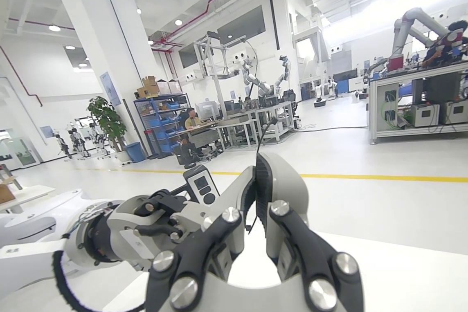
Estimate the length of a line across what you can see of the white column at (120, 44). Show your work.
True size ≈ 126.4 cm
Opposite edges: (89, 59), (145, 34)
Size in the image = √((145 − 89)² + (59 − 34)²) = 61 px
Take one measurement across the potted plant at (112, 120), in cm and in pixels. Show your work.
True size ≈ 49.4 cm
Opposite edges: (101, 128), (119, 116)
Size in the image = √((119 − 101)² + (128 − 116)²) = 22 px
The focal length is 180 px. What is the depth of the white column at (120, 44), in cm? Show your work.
Depth = focal length × true size / size in the image = 180 × 126.4 / 61 = 373.0 cm
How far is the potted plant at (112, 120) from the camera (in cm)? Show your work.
Depth = focal length × true size / size in the image = 180 × 49.4 / 22 = 404.2 cm
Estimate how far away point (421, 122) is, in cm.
247.0
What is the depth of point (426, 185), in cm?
165.8
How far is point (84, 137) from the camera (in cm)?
593.3
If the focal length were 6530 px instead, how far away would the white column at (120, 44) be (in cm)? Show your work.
Depth = focal length × true size / size in the image = 6530 × 126.4 / 61 = 13531.0 cm
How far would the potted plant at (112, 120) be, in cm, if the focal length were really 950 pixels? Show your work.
Depth = focal length × true size / size in the image = 950 × 49.4 / 22 = 2133.2 cm
